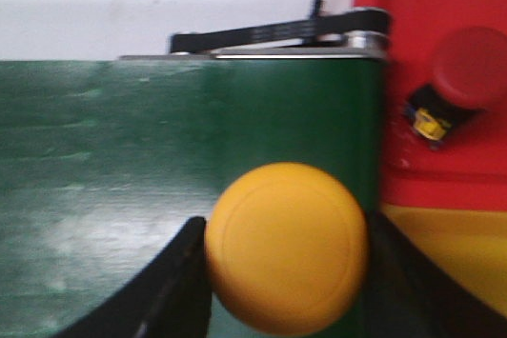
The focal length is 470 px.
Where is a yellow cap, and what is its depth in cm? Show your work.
Location: (285, 236)
Edge pixels: (286, 163), (286, 335)
Apparent span = 335 - 163 = 172 px
True span ≈ 3.6 cm
Depth = focal length · true span / apparent span = 470 · 3.6 / 172 = 9.8 cm
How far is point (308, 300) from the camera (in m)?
0.096
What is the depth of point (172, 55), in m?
0.226
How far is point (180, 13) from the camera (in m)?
0.314
